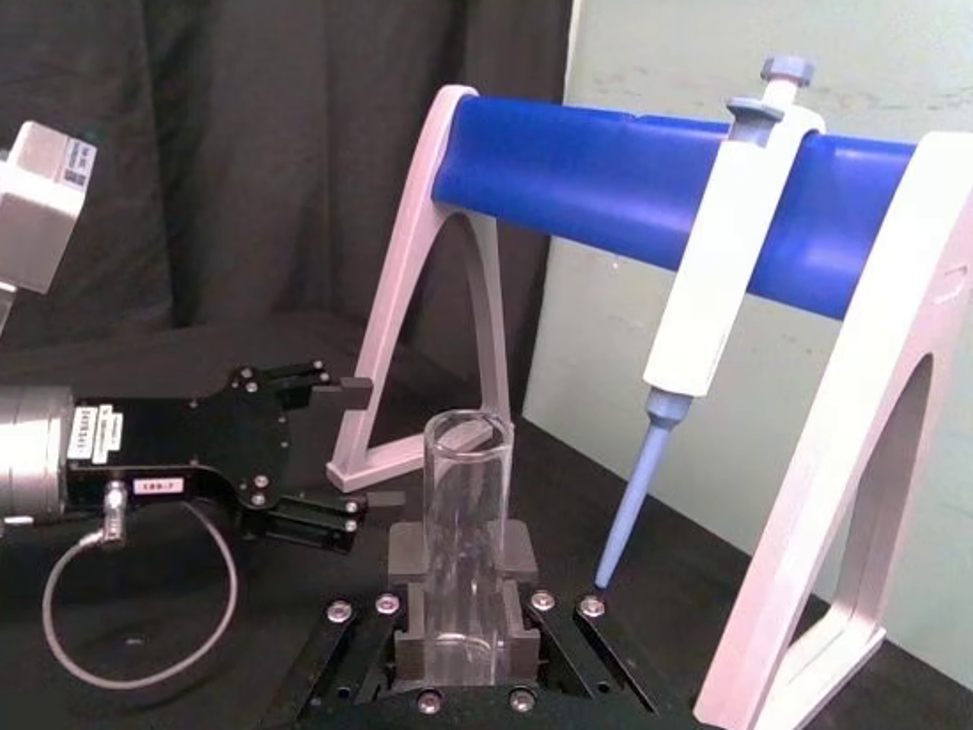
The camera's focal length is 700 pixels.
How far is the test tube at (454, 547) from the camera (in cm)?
13.8
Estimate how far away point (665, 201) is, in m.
0.33
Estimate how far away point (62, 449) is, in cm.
29.4
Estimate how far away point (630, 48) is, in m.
0.79
